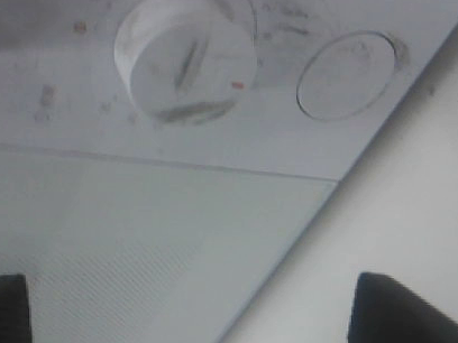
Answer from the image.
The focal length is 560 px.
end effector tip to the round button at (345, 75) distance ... 10.4cm
